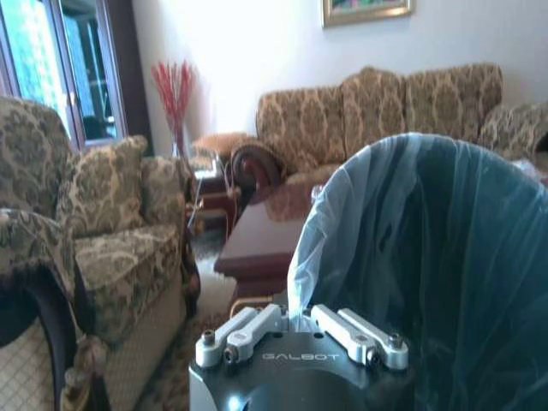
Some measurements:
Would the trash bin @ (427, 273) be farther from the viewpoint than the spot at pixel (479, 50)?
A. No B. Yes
A. No
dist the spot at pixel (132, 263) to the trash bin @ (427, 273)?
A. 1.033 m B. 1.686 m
A. 1.033 m
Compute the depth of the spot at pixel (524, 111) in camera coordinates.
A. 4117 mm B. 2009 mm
B. 2009 mm
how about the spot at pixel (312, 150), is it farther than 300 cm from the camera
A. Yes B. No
B. No
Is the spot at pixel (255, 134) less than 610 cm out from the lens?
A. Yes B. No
A. Yes
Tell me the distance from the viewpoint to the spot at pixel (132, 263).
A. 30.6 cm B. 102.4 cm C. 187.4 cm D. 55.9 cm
B. 102.4 cm
